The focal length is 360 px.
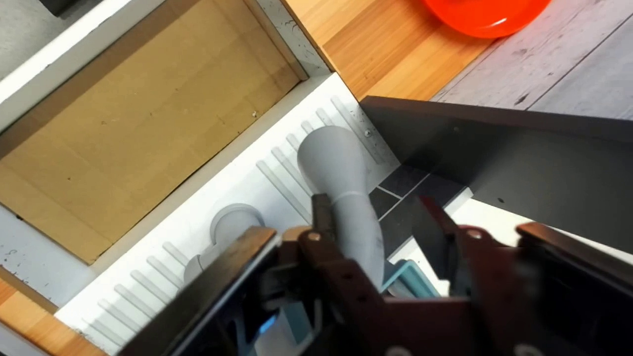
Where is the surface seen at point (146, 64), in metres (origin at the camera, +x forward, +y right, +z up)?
(0.383, -0.180, 0.120)

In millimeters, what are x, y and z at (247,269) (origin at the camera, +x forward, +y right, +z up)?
(97, -18, -24)

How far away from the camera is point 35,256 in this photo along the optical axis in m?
0.362

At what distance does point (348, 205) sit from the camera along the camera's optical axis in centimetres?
15.3

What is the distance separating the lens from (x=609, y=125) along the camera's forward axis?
0.127m

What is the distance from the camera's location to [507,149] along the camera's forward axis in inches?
7.08

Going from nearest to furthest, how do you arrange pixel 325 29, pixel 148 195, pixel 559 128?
pixel 559 128 → pixel 325 29 → pixel 148 195

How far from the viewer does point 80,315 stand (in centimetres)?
33.1

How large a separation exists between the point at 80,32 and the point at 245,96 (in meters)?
0.169

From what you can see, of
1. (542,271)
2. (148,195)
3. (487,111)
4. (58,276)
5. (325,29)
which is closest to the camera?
(542,271)

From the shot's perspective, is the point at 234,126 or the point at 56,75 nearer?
the point at 56,75

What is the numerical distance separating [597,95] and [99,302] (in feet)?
1.354

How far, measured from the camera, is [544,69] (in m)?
0.263

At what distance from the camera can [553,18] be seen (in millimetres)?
317

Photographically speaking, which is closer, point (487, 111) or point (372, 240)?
point (372, 240)

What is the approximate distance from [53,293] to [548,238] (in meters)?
0.407

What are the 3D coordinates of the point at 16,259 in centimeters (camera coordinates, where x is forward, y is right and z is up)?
(33.9, -27.9, -7.6)

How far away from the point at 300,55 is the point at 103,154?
0.240m

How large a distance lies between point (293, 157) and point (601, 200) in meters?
0.245

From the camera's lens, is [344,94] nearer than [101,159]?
Yes

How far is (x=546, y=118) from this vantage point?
0.497 ft

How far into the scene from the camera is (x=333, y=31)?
1.079 feet

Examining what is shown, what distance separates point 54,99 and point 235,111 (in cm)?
17.9
